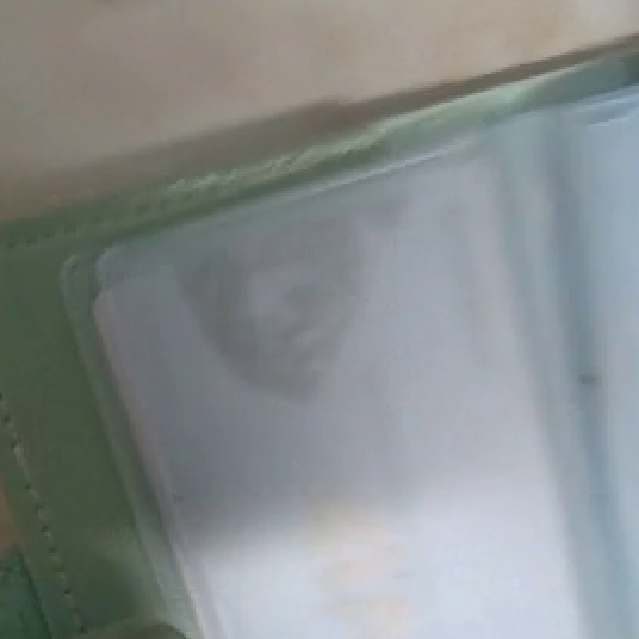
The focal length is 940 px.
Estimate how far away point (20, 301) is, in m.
0.114
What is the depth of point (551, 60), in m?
0.133
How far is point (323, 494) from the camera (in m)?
0.127
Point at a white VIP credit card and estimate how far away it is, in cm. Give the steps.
Location: (318, 351)
Edge pixels: (167, 561), (551, 449)
Span in the image = √((551 − 167)² + (561 − 449)²) = 400 px
Real span ≈ 5.7 cm
Distance from the camera = focal length × real span ÷ span in the image = 940 × 5.7 ÷ 400 = 13.4 cm
